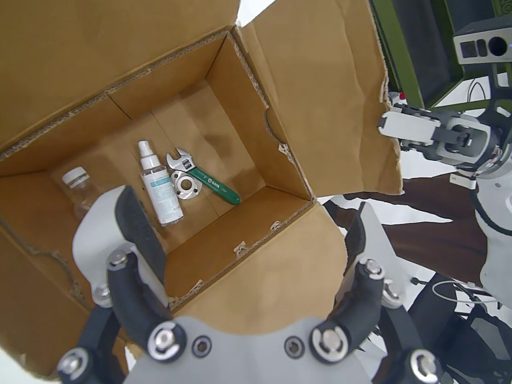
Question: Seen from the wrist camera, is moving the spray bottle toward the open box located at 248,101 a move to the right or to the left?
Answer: right

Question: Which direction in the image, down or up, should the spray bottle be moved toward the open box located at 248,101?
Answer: up

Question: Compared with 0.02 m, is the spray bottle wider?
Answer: yep

